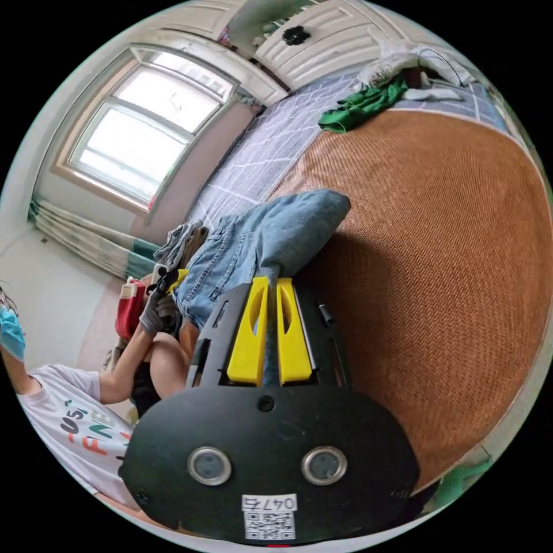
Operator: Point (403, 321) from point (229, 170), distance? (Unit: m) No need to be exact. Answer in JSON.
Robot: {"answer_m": 1.37}
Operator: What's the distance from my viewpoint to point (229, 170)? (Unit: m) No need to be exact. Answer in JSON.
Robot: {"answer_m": 1.05}
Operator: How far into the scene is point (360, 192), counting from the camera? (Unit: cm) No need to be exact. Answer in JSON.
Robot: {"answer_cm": 25}
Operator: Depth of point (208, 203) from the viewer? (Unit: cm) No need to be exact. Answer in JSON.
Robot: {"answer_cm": 105}
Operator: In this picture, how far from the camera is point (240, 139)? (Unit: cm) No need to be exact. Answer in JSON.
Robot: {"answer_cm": 141}
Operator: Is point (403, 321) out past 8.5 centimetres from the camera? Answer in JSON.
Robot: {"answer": true}
